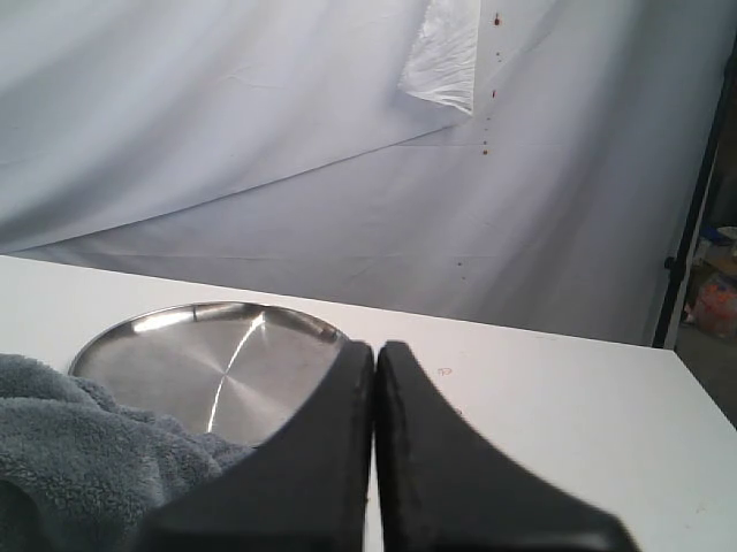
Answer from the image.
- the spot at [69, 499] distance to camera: 271 millimetres.
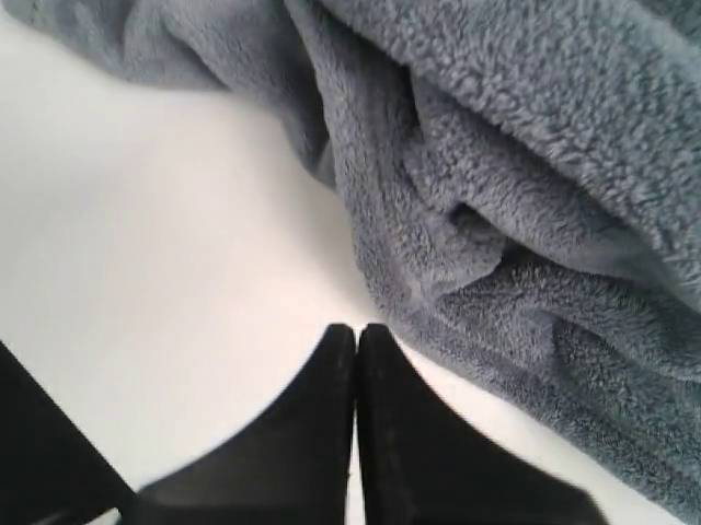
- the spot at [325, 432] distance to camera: 72 millimetres.
